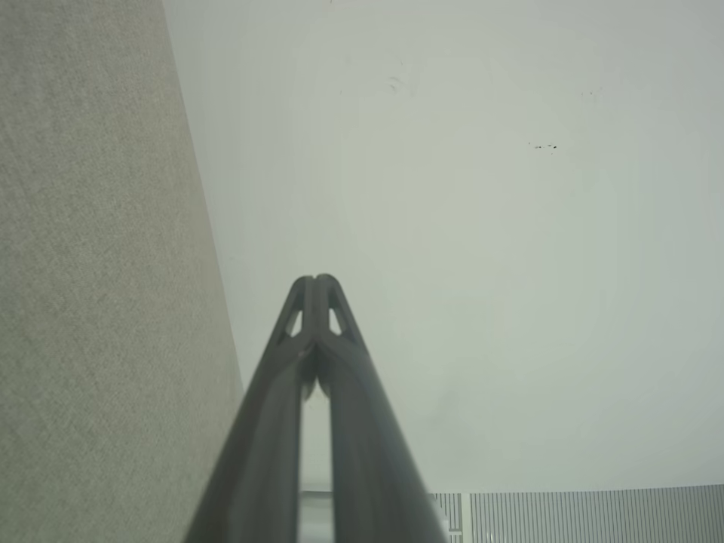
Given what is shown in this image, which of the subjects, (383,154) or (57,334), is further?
(383,154)

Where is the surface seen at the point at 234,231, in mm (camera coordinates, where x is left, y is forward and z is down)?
(237, 662, -74)

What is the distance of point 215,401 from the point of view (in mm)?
408

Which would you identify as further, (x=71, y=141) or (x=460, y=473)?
(x=460, y=473)

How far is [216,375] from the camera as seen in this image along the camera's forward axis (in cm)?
41.5

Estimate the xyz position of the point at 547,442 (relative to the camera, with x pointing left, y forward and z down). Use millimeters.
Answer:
(-494, 1024, 458)

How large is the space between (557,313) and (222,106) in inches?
30.84

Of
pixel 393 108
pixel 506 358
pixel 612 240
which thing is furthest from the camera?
pixel 506 358

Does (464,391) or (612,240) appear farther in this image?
(464,391)

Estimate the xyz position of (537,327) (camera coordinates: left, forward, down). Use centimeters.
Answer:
(-38.8, 85.1, 12.5)

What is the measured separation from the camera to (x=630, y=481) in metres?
1.083

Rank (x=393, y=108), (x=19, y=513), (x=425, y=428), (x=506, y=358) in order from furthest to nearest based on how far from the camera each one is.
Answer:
1. (x=425, y=428)
2. (x=506, y=358)
3. (x=393, y=108)
4. (x=19, y=513)

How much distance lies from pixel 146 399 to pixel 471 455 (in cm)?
107.7

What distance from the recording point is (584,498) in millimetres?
1103

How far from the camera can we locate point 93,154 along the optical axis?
197 millimetres

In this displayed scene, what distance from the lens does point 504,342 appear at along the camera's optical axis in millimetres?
869

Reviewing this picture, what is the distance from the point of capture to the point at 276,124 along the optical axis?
1.855 ft

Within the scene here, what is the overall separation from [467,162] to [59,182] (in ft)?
1.907

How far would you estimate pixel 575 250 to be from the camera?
0.743 metres

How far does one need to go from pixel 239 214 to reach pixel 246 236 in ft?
0.150

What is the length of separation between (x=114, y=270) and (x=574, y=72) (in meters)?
0.661

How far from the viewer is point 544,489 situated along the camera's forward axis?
3.611 feet

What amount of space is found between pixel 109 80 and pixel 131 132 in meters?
0.036
